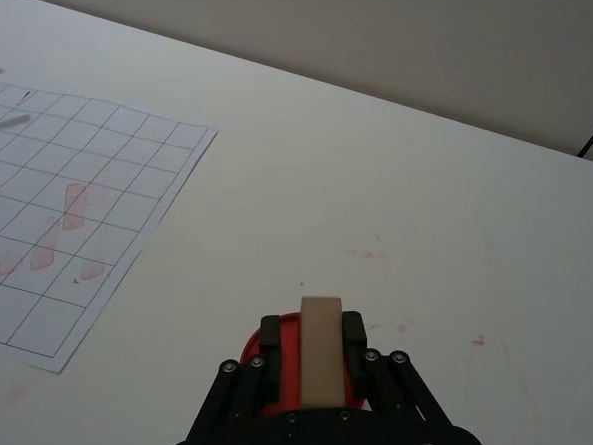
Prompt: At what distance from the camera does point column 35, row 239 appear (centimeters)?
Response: 26.0 cm

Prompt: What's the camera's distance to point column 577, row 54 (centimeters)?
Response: 30.1 cm

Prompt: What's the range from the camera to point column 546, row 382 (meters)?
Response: 0.235 m

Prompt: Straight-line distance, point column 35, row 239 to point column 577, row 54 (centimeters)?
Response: 41.9 cm

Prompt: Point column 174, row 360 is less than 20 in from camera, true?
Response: yep

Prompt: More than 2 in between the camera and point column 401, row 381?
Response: yep

